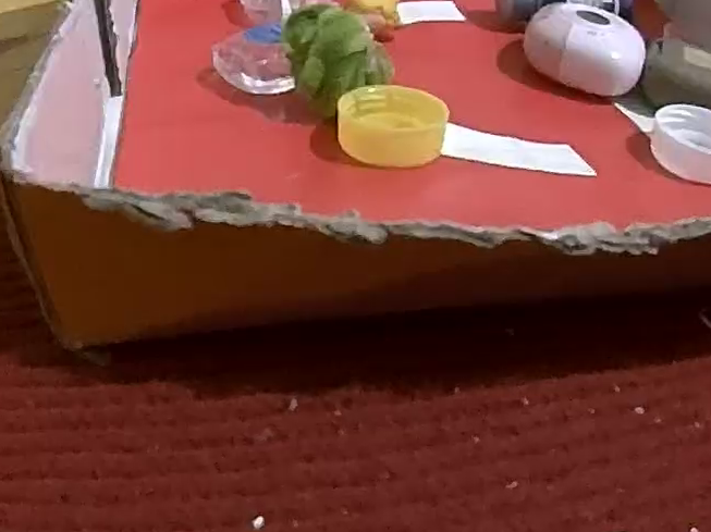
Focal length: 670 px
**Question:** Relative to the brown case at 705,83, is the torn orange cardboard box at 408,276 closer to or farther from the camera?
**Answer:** closer

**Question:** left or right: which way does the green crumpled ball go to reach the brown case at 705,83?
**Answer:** right

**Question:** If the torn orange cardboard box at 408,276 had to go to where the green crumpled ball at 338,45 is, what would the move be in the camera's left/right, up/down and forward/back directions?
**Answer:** left by 0.3 inches, up by 2.9 inches, forward by 2.4 inches

